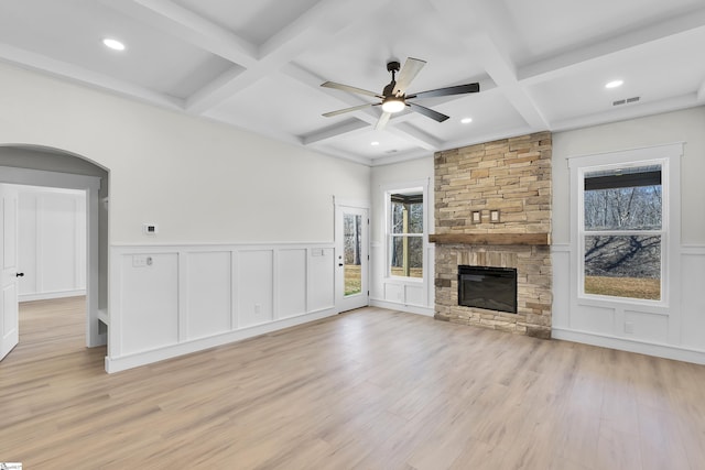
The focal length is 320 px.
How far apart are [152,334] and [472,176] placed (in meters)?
4.95

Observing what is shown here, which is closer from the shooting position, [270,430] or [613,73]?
[270,430]

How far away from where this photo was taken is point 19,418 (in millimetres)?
2480

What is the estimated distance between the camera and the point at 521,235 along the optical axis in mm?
4594

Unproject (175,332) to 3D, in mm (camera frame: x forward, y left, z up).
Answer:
(3854, 2123, -1177)

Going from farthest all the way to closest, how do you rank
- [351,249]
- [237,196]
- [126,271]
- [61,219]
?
[61,219] → [351,249] → [237,196] → [126,271]

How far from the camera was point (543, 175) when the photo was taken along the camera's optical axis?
4.55m

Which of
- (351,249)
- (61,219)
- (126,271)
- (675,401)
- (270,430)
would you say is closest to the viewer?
(270,430)

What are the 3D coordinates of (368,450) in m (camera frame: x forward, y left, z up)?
(2.14, -0.11, -1.44)

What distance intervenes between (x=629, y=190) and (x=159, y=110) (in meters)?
5.98

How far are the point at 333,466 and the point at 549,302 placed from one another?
3.88 meters

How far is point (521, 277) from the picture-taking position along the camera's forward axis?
4754mm

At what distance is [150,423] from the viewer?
244 cm

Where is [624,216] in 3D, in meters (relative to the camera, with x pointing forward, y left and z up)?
(4.22, -3.57, 0.25)

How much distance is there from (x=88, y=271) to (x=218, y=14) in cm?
366

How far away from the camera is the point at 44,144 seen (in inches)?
119

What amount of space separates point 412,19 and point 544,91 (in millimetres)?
2037

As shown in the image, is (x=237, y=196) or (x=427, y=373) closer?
(x=427, y=373)

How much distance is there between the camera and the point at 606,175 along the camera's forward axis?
4.36 metres

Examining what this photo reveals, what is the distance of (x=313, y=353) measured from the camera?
12.8 feet

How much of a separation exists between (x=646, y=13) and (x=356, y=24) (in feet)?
6.89

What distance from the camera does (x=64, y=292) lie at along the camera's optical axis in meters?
7.41

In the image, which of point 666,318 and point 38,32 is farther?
point 666,318
